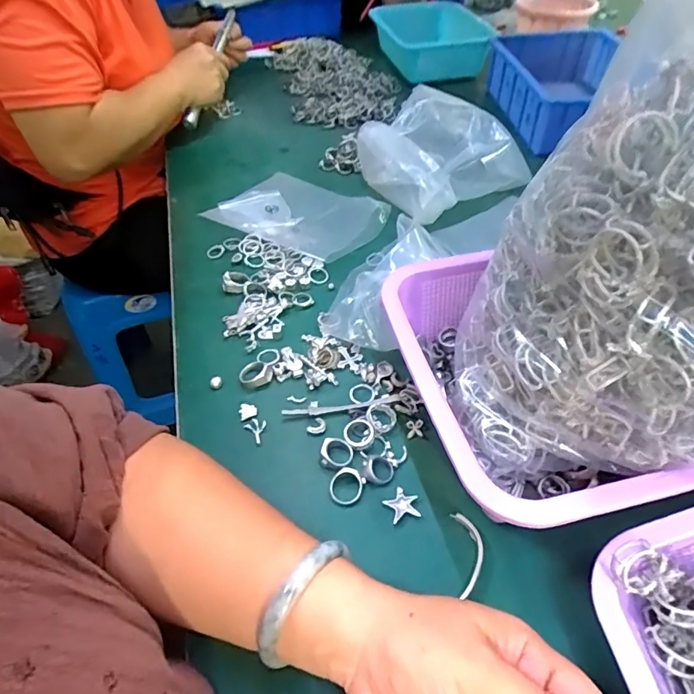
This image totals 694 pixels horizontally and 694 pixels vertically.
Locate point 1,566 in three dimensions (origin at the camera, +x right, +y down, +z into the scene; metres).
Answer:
(-0.129, 0.082, 0.175)

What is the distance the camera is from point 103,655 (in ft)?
0.598

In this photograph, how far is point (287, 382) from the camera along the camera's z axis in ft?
1.329

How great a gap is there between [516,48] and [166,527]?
924 millimetres

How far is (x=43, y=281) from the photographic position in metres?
1.412

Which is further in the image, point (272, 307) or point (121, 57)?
point (121, 57)

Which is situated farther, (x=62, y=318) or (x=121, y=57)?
(x=62, y=318)

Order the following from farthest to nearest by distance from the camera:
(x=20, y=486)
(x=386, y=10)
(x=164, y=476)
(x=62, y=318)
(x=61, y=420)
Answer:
(x=62, y=318) → (x=386, y=10) → (x=164, y=476) → (x=61, y=420) → (x=20, y=486)

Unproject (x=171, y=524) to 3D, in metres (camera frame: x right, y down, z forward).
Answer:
(-0.097, 0.098, 0.259)

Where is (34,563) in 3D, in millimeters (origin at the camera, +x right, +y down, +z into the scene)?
(-127, 87, 190)

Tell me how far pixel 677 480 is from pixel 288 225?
430mm

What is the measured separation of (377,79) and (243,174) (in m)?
0.394

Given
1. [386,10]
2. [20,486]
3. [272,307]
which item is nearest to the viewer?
[20,486]

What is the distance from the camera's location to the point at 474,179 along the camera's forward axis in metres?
0.544

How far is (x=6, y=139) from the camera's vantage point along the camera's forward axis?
635 mm

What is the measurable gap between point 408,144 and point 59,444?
20.38 inches

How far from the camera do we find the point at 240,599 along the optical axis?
24.7 cm

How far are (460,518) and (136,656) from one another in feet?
0.672

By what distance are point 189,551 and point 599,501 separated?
22.0cm

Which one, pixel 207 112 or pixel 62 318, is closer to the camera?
pixel 207 112

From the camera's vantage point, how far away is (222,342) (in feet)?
1.441

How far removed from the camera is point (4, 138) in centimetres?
63.3

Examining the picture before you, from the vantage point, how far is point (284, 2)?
2.874 ft
